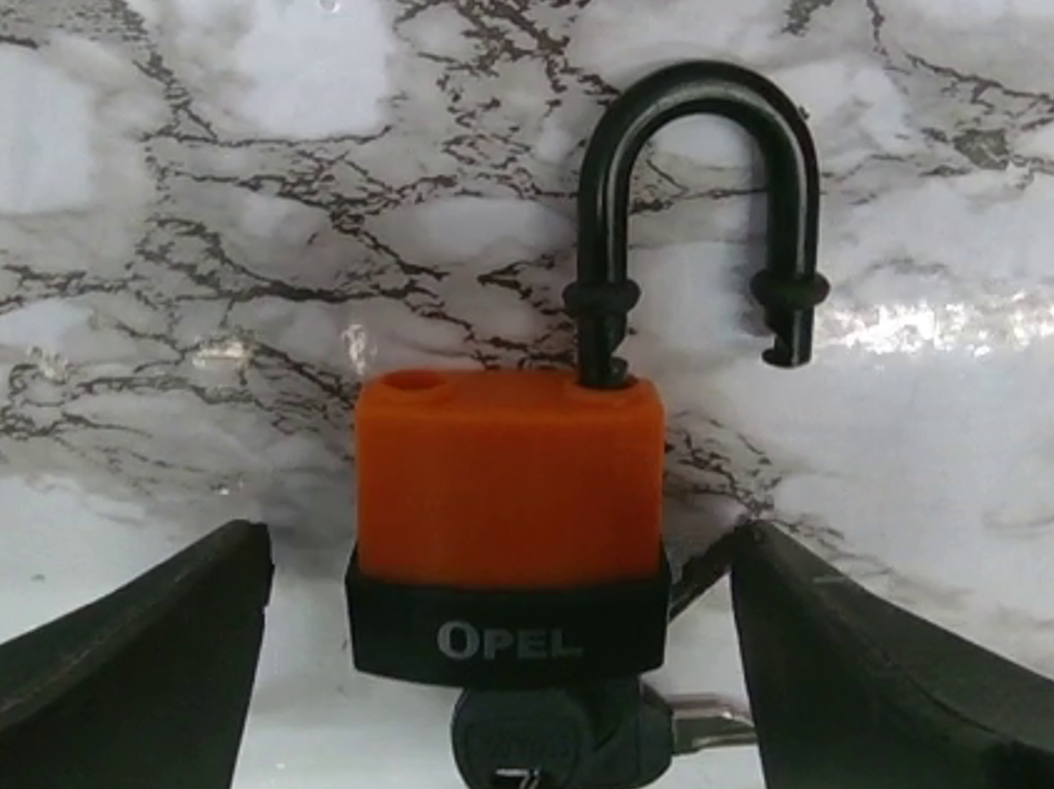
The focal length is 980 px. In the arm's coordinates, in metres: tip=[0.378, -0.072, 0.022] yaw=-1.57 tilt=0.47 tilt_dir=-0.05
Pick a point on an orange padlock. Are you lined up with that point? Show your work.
Orange padlock: pixel (510, 565)
Where the gripper would land: (499, 539)
Offset right in the image ~ 0.002 m
Offset up in the image ~ 0.006 m (as if seen from straight overhead; perspective puts the point's pixel below the landing spot)
Image right, in the arm's axes = (cos(yaw), sin(yaw)) = (cos(-1.57), sin(-1.57)) = (0.001, -1.000)
Image up, in the arm's axes = (-sin(yaw), cos(yaw)) = (1.000, 0.001)
Move = offset right * image right + offset up * image up = 0.002 * (0.001, -1.000) + 0.006 * (1.000, 0.001) = (0.006, -0.002) m
New position = tip + move = (0.378, -0.072) + (0.006, -0.002) = (0.384, -0.074) m
Distance to move = sqrt(0.006**2 + (-0.002)**2) = 0.006 m
Lined up (within 0.02 m)? 0.006 < 0.02, so yes
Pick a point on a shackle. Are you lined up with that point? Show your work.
Shackle: pixel (703, 86)
Where the gripper would land: (499, 539)
Offset right in the image ~ 0.027 m
Offset up in the image ~ 0.066 m
Image right, in the arm's axes = (cos(yaw), sin(yaw)) = (cos(-1.57), sin(-1.57)) = (0.001, -1.000)
Image up, in the arm's axes = (-sin(yaw), cos(yaw)) = (1.000, 0.001)
Move = offset right * image right + offset up * image up = 0.027 * (0.001, -1.000) + 0.066 * (1.000, 0.001) = (0.066, -0.027) m
New position = tip + move = (0.378, -0.072) + (0.066, -0.027) = (0.444, -0.099) m
Distance to move = sqrt(0.066**2 + (-0.027)**2) = 0.071 m
Lined up (within 0.02 m)? 0.071 >= 0.02, so no
